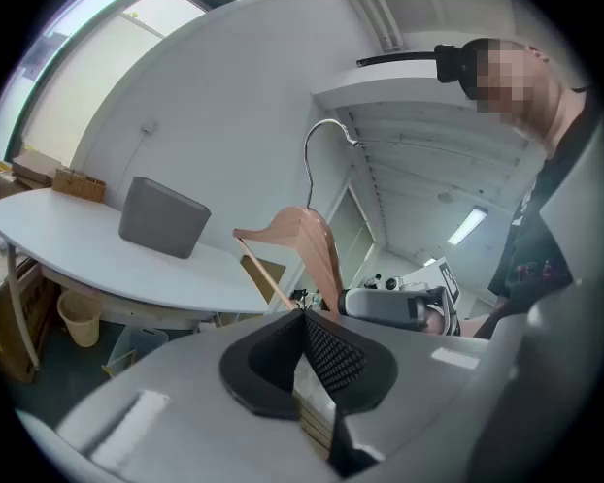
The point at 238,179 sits 106cm from the camera.
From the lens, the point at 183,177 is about 77cm away.
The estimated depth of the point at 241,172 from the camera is 105cm.
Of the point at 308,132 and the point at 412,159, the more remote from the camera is the point at 412,159.
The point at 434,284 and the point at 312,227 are 17cm apart.
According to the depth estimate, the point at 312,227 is 13cm from the camera.
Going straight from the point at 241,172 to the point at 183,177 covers 44cm.
